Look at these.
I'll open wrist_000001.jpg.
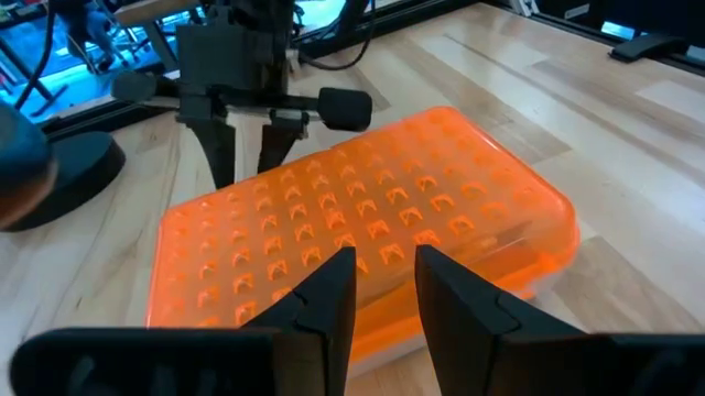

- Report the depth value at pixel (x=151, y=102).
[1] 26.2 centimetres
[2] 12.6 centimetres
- 1
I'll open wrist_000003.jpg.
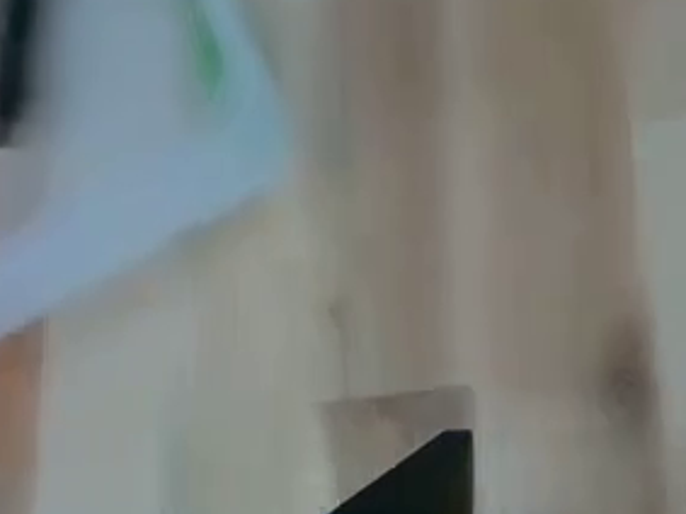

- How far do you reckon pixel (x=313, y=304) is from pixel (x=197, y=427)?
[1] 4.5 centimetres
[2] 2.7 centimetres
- 1
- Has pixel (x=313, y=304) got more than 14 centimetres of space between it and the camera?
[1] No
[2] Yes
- 2
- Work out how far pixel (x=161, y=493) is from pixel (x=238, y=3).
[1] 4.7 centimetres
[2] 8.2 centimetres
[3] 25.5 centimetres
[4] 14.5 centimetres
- 4
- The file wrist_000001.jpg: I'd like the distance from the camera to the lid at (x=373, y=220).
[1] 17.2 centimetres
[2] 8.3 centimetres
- 1
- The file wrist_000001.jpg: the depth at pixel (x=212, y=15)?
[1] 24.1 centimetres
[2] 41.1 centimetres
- 1
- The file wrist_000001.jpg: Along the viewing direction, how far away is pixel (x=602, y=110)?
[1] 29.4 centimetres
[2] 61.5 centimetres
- 1
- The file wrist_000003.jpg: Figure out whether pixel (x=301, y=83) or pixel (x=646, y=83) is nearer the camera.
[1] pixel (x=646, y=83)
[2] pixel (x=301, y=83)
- 1
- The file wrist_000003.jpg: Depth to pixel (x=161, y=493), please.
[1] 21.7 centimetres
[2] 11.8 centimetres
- 1
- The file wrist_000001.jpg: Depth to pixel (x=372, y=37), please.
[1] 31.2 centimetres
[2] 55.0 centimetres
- 2
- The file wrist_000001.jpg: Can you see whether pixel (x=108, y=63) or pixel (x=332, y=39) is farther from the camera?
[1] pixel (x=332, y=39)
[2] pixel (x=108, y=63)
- 2
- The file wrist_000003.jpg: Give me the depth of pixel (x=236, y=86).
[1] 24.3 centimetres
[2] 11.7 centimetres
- 1
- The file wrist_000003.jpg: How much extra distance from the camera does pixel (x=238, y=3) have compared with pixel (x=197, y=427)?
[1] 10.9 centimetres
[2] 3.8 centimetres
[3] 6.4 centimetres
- 2
